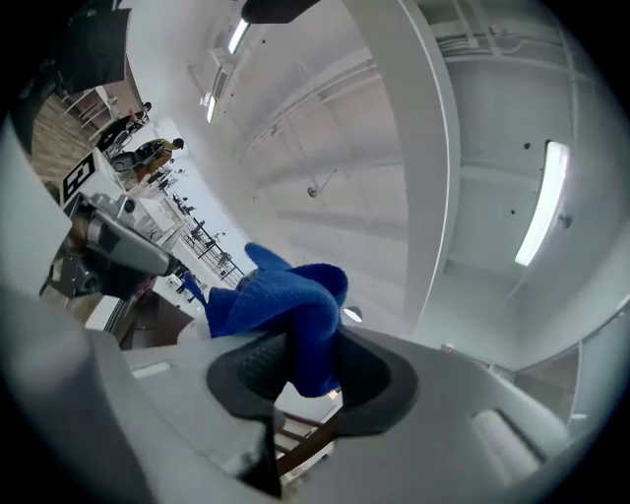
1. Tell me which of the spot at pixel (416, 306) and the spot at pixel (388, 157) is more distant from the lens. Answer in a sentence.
Ranking the spot at pixel (416, 306) and the spot at pixel (388, 157) by depth, the farther comes out as the spot at pixel (388, 157).
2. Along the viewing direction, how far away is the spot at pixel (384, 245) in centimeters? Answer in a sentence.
The spot at pixel (384, 245) lies at roughly 314 centimeters from the camera.
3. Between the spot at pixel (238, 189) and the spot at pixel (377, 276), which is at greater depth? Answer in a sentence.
Out of the spot at pixel (238, 189) and the spot at pixel (377, 276), the one further from the camera is the spot at pixel (238, 189).
